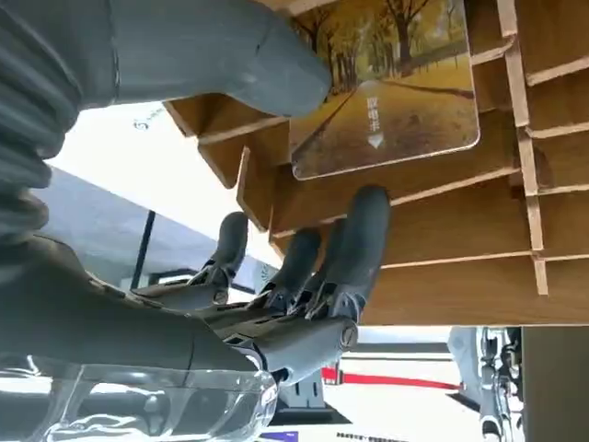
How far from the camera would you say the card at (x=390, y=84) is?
11.0 centimeters.
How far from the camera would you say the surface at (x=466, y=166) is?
13.4 centimeters.
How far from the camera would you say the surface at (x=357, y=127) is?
11.4 centimeters.
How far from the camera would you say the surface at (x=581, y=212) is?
13.7 centimeters.
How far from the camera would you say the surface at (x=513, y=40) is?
9.5 centimeters.
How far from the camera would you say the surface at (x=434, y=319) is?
17.1 centimeters.
